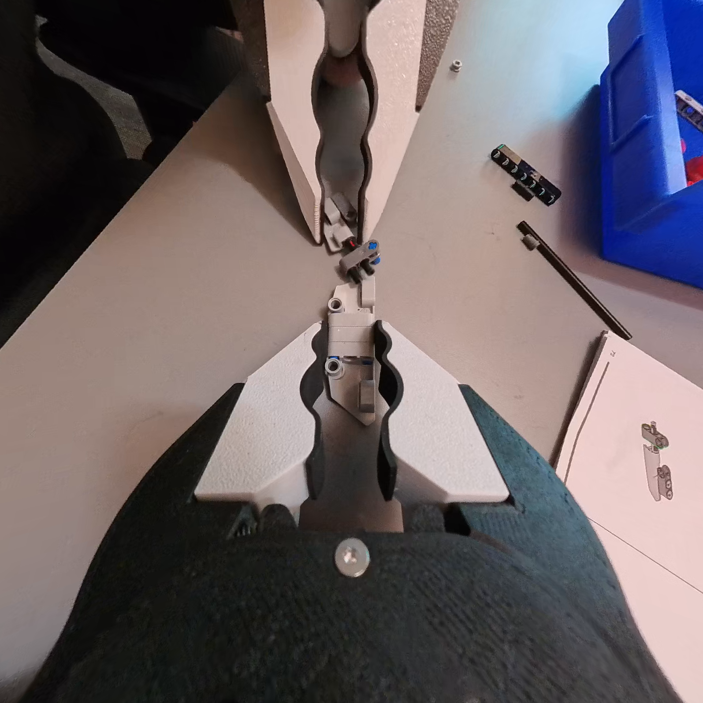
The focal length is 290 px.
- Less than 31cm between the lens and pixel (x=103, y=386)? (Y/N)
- Y
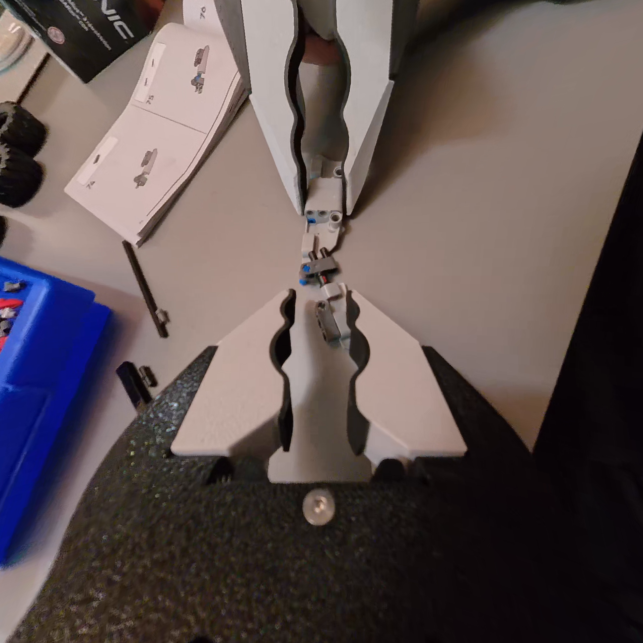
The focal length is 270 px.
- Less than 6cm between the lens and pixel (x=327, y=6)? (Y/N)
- N
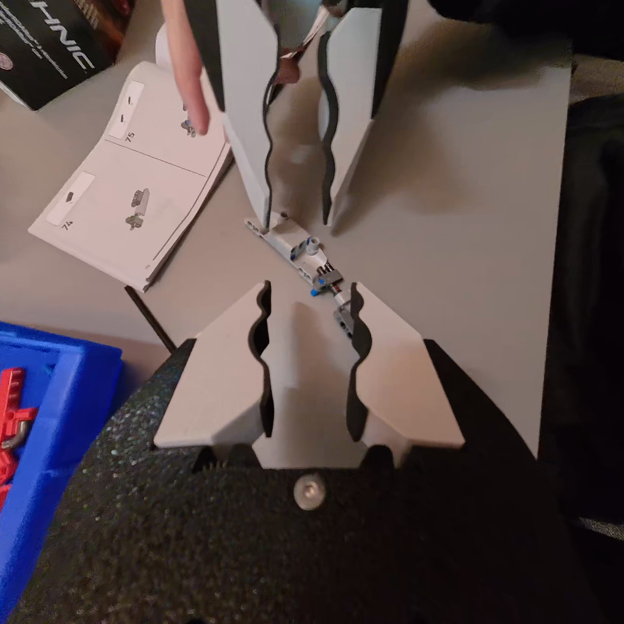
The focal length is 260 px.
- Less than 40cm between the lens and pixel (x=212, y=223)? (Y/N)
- Y
